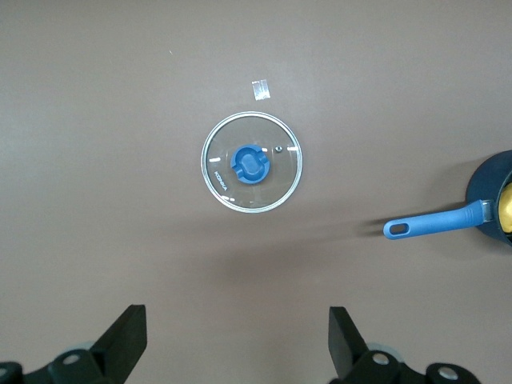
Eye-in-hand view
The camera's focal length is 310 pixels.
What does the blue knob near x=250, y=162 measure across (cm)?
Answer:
It measures about 5.2 centimetres.
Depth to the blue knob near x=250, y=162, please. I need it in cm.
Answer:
Close to 48.1 centimetres.
